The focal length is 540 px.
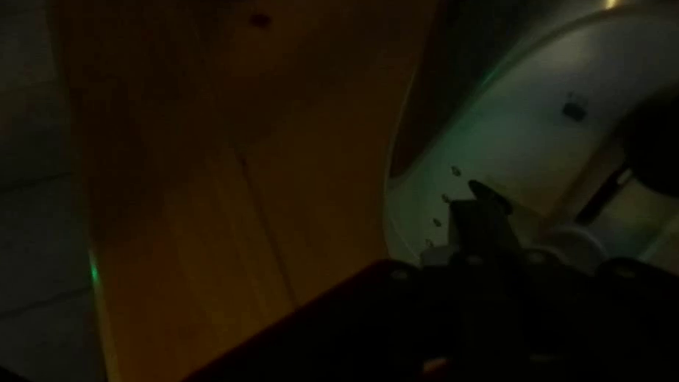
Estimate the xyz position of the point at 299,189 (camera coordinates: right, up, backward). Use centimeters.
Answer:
(-2.2, 0.1, -30.0)

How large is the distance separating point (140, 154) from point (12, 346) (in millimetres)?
1009

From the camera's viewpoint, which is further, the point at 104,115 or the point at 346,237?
the point at 104,115

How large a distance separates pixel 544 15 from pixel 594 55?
22mm

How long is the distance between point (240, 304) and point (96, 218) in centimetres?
8.9

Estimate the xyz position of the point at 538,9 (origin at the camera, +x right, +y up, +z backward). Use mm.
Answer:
(58, 52, -150)

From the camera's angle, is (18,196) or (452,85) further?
(18,196)

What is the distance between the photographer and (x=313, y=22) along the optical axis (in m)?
0.367

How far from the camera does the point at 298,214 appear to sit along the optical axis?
29.2 cm

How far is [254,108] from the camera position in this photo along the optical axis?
328 millimetres

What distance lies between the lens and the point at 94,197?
29.4 cm

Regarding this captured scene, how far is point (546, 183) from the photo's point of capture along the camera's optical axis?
16.3 centimetres

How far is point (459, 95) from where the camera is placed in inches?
7.13

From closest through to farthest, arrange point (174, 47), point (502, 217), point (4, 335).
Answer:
point (502, 217) → point (174, 47) → point (4, 335)

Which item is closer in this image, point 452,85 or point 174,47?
point 452,85

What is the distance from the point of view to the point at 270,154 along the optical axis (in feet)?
1.021

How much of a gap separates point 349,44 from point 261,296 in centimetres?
17.9

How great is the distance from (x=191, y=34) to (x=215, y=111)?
0.225 ft

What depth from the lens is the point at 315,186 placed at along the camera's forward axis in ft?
0.988

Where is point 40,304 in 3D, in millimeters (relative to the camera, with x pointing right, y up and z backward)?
(-603, -229, -1155)

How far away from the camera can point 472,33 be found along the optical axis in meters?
0.179

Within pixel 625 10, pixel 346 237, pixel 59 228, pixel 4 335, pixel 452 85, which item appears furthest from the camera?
pixel 59 228

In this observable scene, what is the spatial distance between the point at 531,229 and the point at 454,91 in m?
0.054
